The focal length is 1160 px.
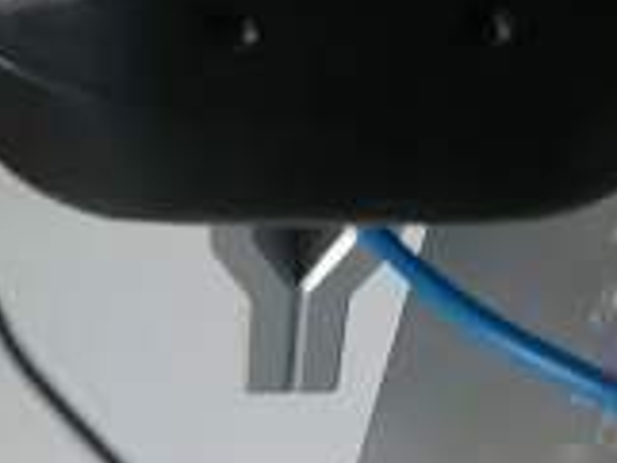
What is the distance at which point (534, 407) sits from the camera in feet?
0.901

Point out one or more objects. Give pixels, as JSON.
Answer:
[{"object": "cable", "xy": [607, 396]}]

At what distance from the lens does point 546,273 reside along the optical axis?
11.56 inches

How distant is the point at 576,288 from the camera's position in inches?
11.35

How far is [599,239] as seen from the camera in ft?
0.964

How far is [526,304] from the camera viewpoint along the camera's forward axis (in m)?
0.291

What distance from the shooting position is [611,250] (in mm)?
291

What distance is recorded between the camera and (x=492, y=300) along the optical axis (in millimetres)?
295

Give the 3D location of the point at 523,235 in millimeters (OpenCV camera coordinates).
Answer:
(54, 1, 302)

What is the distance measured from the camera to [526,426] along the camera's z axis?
273 mm
